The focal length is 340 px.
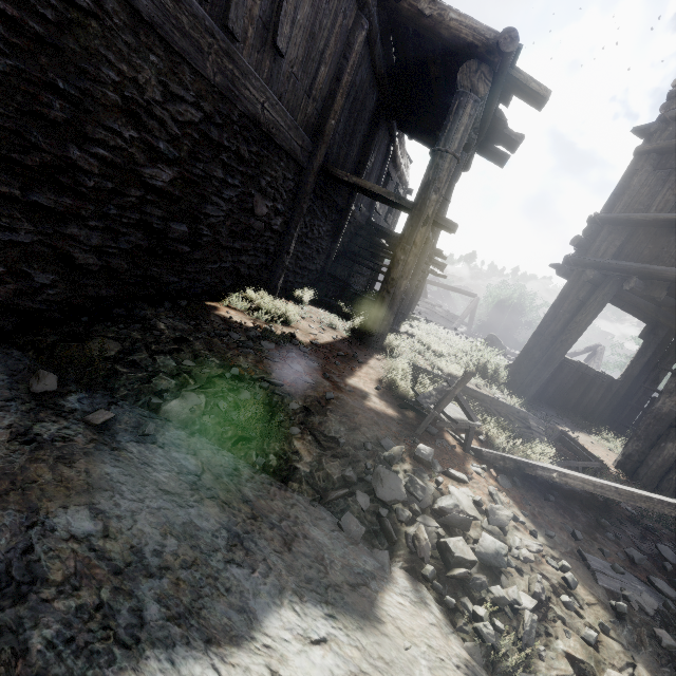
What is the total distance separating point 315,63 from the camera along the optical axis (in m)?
4.79

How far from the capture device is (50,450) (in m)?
1.68

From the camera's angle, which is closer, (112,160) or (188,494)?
(188,494)

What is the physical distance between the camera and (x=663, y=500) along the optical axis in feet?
7.98

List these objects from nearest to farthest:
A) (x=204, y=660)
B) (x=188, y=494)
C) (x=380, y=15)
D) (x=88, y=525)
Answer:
1. (x=204, y=660)
2. (x=88, y=525)
3. (x=188, y=494)
4. (x=380, y=15)

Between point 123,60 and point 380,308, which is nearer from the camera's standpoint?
point 123,60

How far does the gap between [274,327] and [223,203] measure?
1668 mm

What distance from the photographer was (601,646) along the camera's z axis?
74.8 inches

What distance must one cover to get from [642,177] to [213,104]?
7401 mm

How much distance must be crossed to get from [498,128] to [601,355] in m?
22.7

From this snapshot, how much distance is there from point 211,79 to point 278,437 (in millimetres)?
3297

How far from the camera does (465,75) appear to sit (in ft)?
17.4

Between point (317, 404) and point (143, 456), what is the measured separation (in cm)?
148

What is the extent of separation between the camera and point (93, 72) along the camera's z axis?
2312 millimetres

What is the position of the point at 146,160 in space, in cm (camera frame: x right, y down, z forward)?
(-166, -154, 292)

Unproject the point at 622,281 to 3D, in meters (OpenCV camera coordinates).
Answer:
(5.07, -1.01, 6.02)

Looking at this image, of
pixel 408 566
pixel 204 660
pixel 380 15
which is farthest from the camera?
pixel 380 15

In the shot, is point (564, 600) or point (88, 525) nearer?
point (88, 525)

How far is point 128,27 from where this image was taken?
240 cm

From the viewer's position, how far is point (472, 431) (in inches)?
129

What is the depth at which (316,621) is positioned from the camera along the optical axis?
1446 millimetres

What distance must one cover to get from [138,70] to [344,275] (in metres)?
8.11

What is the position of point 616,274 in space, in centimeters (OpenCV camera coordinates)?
(491, -113, 596)
